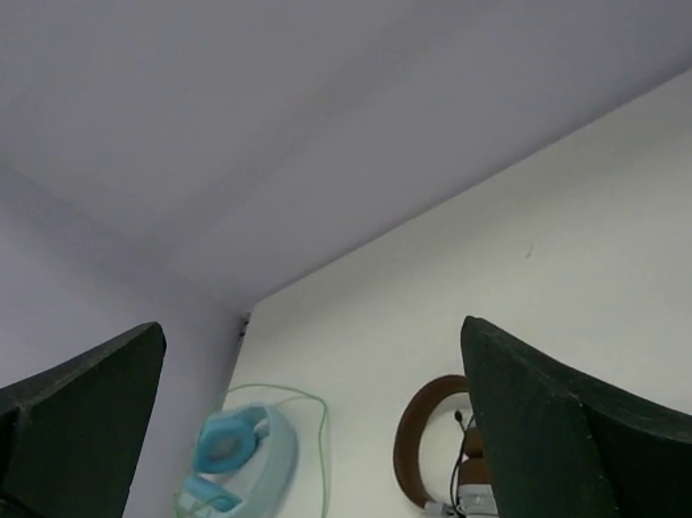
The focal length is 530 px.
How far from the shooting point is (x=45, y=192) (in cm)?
98.0

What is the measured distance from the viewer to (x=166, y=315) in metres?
1.062

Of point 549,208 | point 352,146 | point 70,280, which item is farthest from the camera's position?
point 70,280

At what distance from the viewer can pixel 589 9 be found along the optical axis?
62.6 cm

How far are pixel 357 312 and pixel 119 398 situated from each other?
0.745m

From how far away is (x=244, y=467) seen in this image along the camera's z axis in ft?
2.713

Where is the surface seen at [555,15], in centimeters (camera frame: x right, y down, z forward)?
(25.1, -29.4, 63.6)

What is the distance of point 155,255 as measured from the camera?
42.45 inches

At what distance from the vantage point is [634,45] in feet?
2.130

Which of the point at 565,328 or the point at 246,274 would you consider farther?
the point at 246,274

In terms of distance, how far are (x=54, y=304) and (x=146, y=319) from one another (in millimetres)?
173

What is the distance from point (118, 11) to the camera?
0.699 metres

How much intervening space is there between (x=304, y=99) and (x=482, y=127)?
259 millimetres

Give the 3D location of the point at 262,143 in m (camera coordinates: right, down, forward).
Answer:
(-0.133, -0.184, 0.832)

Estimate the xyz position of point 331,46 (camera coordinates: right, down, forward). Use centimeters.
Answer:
(-2.0, -28.4, 70.1)

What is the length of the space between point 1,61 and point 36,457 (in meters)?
0.910

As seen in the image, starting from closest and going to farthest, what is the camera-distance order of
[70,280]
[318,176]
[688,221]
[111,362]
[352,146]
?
1. [111,362]
2. [688,221]
3. [352,146]
4. [318,176]
5. [70,280]

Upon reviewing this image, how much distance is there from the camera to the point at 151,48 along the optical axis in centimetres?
73.4

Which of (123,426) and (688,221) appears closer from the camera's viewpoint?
(123,426)

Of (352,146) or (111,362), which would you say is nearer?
(111,362)

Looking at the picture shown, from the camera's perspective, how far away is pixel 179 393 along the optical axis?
39.95 inches

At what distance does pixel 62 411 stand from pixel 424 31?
676 millimetres

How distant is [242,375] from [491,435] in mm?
930
